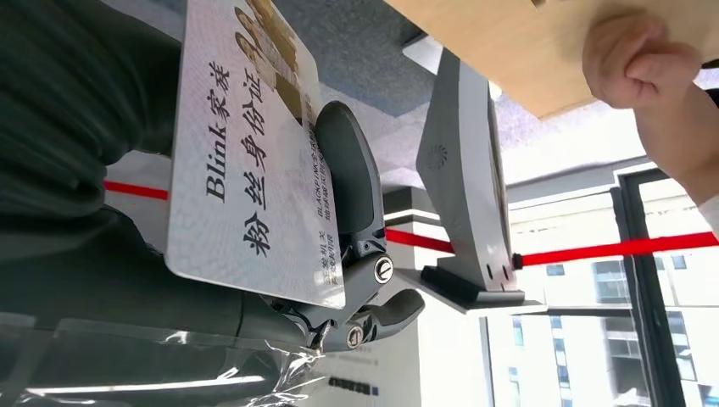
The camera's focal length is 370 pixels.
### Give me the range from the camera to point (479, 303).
~3.3 feet

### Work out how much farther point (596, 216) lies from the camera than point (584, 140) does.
~2.4 feet

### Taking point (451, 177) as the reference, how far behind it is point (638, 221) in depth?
~5.3 feet

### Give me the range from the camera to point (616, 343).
~9.4 feet

